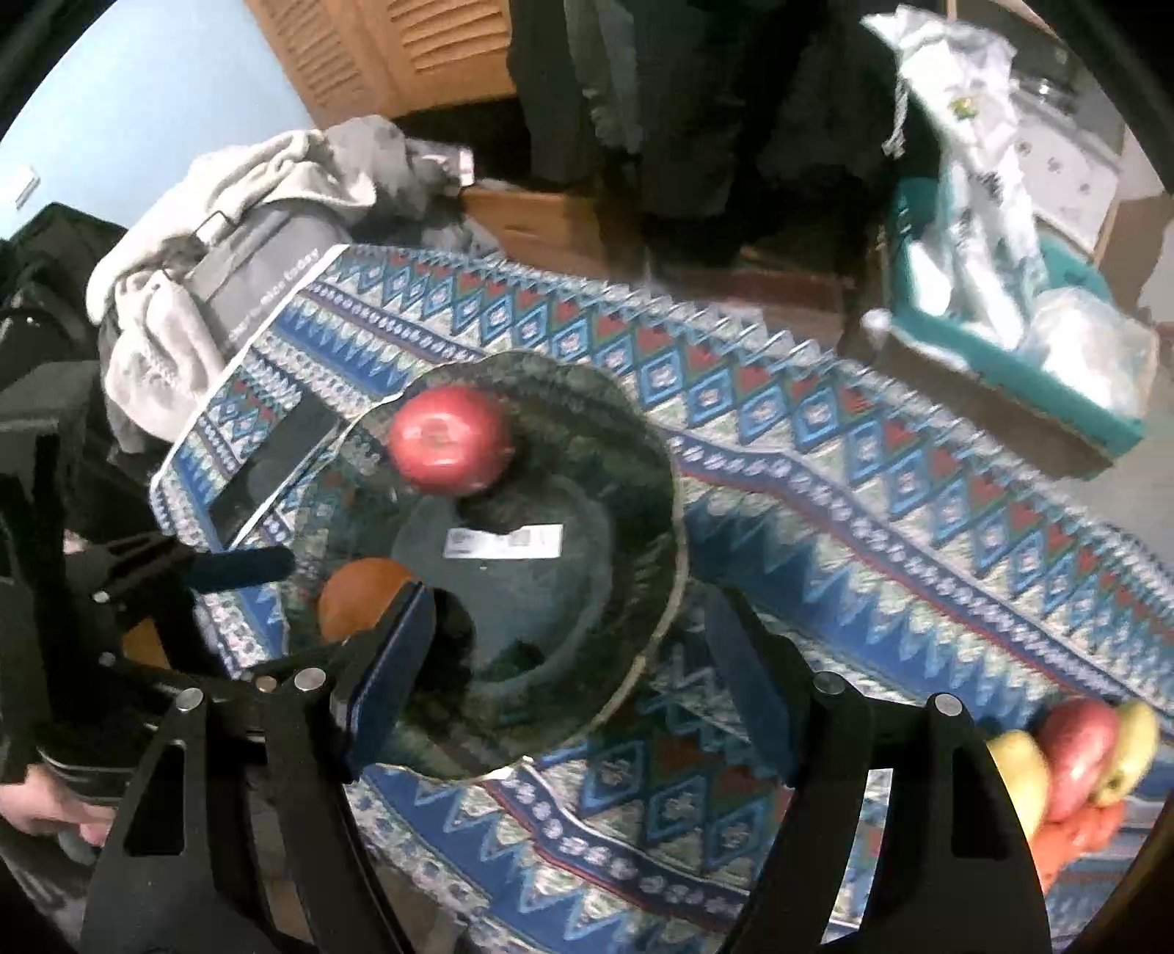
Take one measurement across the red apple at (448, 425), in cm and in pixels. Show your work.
Physical size ≈ 6.4 cm
Opposite edges: (443, 385), (458, 496)
Size in pixels = √((458 - 443)² + (496 - 385)²) = 112 px
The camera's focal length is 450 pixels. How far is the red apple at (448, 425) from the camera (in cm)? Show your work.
Distance from the camera = focal length × physical size / size in pixels = 450 × 6.4 / 112 = 25.7 cm
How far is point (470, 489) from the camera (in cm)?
25.3
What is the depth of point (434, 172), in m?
0.66
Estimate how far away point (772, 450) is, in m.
0.22
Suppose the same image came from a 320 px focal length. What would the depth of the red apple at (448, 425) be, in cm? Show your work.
Distance from the camera = focal length × physical size / size in pixels = 320 × 6.4 / 112 = 18.3 cm
